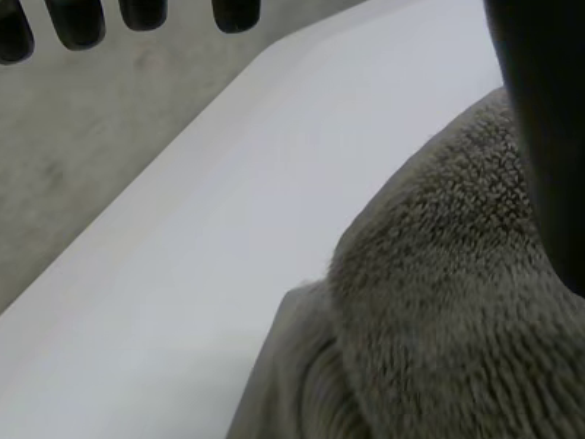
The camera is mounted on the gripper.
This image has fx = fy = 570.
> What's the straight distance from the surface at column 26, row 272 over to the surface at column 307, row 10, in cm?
67.0 centimeters
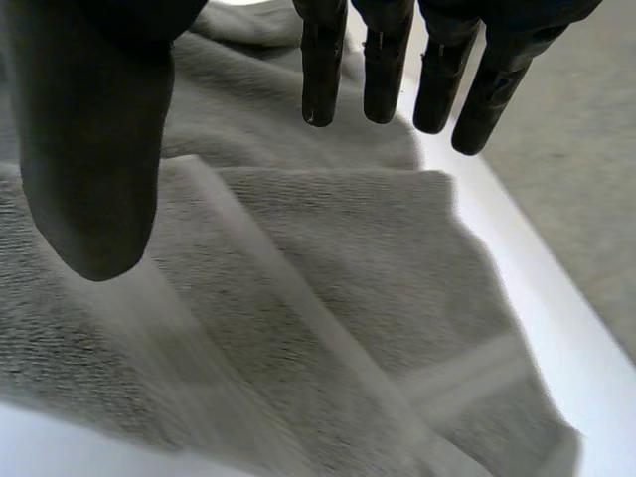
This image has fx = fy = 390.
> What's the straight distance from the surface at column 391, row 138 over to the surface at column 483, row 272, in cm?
16.7 centimeters
